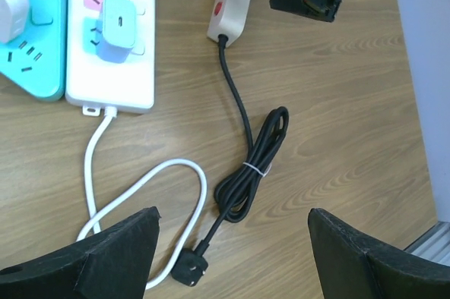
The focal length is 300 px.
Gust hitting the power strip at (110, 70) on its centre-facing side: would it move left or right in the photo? left
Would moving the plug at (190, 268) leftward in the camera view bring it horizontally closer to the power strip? yes
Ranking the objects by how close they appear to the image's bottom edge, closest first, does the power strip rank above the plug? no
